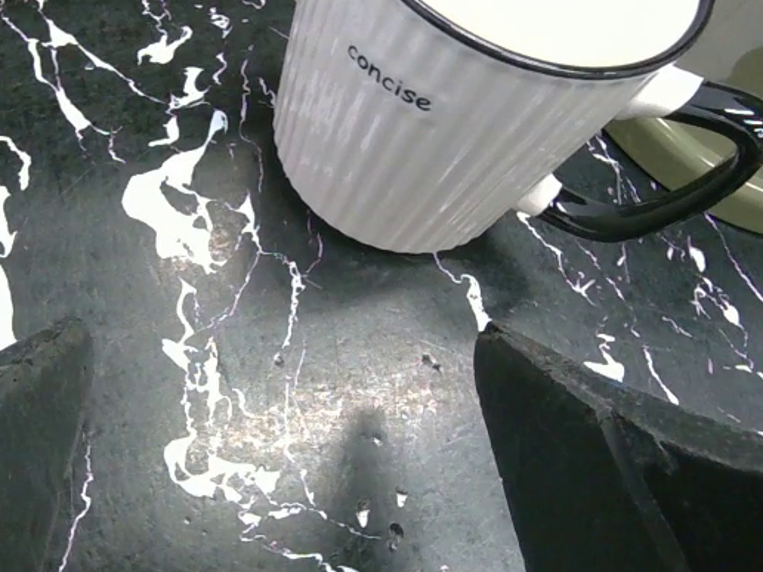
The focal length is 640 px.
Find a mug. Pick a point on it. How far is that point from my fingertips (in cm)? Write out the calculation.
Where the fingertips would meet: at (282, 330), depth ≈ 14.9 cm
Mug: at (478, 87), depth ≈ 12.8 cm
Ahead = object depth − fingertip depth = 12.8 − 14.9 = -2.1 cm
Right of the fingertips ≈ 3.9 cm
Down from the fingertips ≈ -5.1 cm
Distance = √(ahead² + right² + down²) = √((-2.1)² + 3.9² + (-5.1)²) = 6.8 cm
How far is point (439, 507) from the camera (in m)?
0.177
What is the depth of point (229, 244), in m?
0.198
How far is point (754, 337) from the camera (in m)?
0.219
